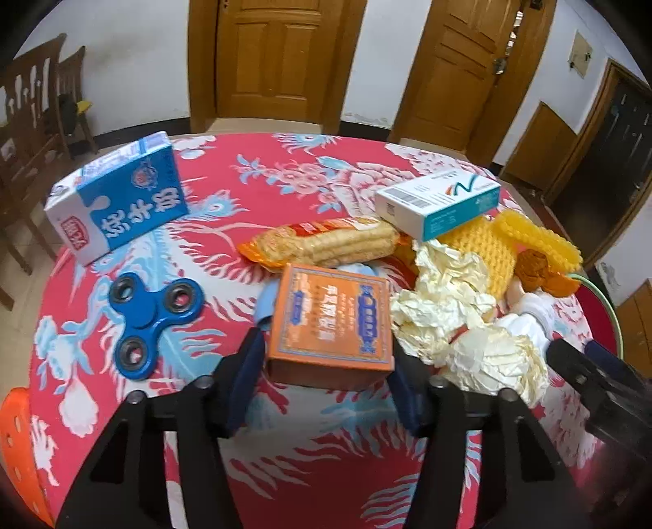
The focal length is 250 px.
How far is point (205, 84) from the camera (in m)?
1.171
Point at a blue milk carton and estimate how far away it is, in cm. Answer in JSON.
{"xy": [118, 199], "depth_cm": 12.6}
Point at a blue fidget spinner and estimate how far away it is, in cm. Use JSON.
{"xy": [150, 313], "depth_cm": 11.8}
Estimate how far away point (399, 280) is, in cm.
17.1
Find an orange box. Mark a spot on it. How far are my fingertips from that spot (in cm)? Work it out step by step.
Where the fingertips would meet: pixel (322, 334), depth ≈ 13.1 cm
Orange box: pixel (332, 321), depth ≈ 9.9 cm
Ahead = object depth − fingertip depth = 9.9 − 13.1 = -3.2 cm
Right of the fingertips ≈ 0.4 cm
Down from the fingertips ≈ -1.4 cm
Straight-line distance = √(ahead² + right² + down²) = √((-3.2)² + 0.4² + (-1.4)²) = 3.5 cm
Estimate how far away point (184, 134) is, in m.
1.323
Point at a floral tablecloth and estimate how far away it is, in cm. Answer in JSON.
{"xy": [285, 439], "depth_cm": 10.2}
